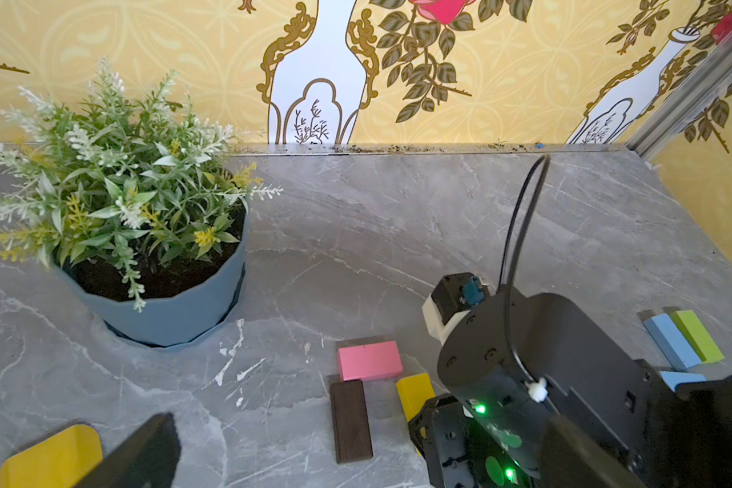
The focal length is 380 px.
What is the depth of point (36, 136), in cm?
22.0
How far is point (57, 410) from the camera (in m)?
0.306
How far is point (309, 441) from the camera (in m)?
0.331
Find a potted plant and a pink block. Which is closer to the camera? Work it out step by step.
Potted plant: at (125, 208), depth ~ 19.7 cm
Pink block: at (369, 362), depth ~ 36.8 cm
Depths: 19.7 < 36.8
Closer to the camera: potted plant
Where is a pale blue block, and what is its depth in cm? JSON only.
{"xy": [681, 355], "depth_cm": 45.6}
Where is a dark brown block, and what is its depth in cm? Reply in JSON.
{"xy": [346, 393], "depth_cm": 34.7}
